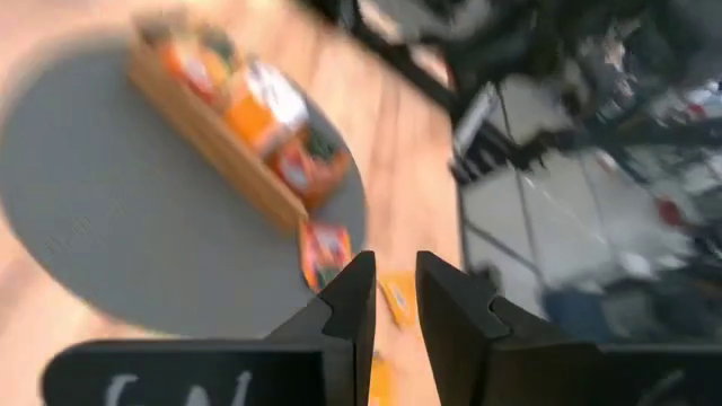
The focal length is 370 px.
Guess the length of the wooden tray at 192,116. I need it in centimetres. 23.3 cm.
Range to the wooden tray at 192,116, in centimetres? 36.2 cm.
